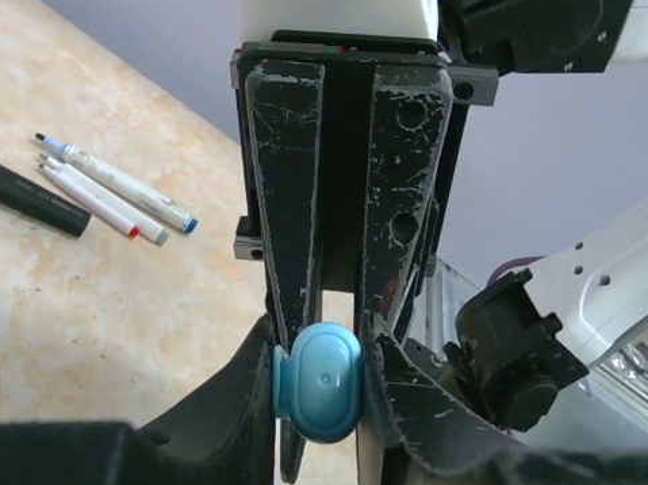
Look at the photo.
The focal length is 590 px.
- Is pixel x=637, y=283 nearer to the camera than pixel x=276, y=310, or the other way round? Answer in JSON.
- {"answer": "pixel x=276, y=310"}
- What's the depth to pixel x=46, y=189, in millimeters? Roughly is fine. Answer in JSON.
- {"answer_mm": 402}
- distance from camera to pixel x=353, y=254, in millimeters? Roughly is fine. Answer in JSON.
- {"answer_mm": 180}
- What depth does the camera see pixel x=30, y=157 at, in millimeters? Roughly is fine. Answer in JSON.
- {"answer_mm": 436}
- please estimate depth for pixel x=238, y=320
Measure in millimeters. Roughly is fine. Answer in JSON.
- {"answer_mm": 448}
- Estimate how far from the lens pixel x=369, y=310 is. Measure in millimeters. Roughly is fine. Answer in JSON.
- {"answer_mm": 175}
